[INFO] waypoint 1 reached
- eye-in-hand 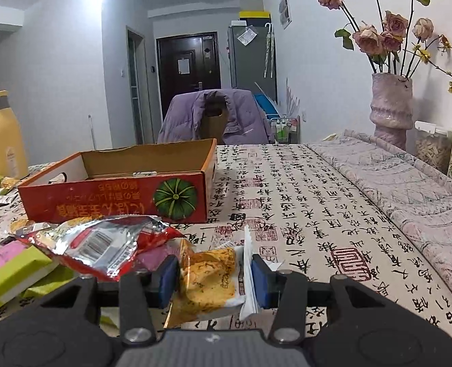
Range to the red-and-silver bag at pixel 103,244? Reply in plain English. Roughly 158 mm.
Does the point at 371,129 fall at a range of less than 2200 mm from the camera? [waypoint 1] Yes
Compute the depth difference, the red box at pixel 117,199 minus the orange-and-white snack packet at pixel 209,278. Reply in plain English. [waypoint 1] Around 202 mm deeper.
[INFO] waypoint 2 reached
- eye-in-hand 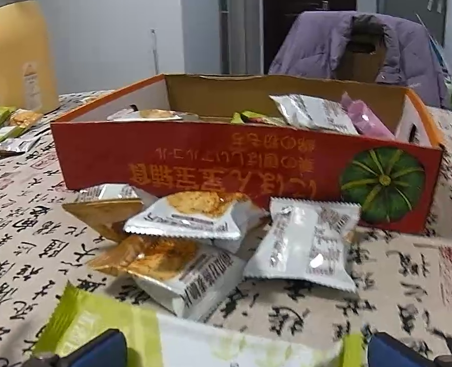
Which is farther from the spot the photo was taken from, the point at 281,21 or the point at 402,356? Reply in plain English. The point at 281,21.
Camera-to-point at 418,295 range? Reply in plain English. Roughly 190 mm from the viewpoint.
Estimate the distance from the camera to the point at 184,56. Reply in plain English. 2798 mm, roughly.
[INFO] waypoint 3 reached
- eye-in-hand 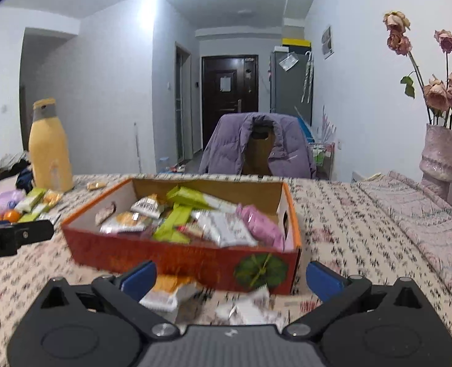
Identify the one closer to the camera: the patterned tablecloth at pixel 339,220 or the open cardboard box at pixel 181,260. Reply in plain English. The open cardboard box is closest.
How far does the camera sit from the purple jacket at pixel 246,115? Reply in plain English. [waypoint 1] 1258 mm, roughly.
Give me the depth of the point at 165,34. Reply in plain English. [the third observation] Roughly 2664 mm.
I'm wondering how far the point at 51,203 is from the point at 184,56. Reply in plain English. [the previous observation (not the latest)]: About 2679 mm, straight-line.
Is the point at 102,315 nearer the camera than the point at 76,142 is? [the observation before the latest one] Yes
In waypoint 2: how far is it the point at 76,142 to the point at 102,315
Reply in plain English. Around 207 mm.
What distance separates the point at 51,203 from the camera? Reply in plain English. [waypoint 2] Roughly 324 mm.
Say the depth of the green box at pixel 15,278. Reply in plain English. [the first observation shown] Estimated at 164 mm.
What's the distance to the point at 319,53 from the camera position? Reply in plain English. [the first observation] It's 1373 mm away.
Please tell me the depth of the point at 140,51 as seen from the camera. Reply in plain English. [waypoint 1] Maybe 3669 mm.
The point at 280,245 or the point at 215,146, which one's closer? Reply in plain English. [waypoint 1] Pretty sure it's the point at 280,245.
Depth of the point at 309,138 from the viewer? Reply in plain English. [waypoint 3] Roughly 2248 mm.
